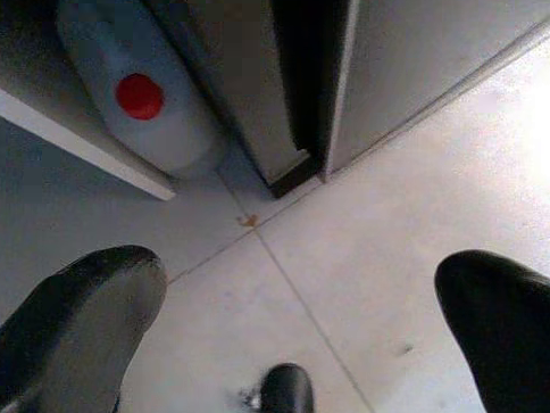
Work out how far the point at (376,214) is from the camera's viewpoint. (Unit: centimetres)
64.2 cm.
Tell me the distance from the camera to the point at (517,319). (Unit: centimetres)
7.7 cm.
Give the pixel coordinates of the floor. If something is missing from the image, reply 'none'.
(442,223)
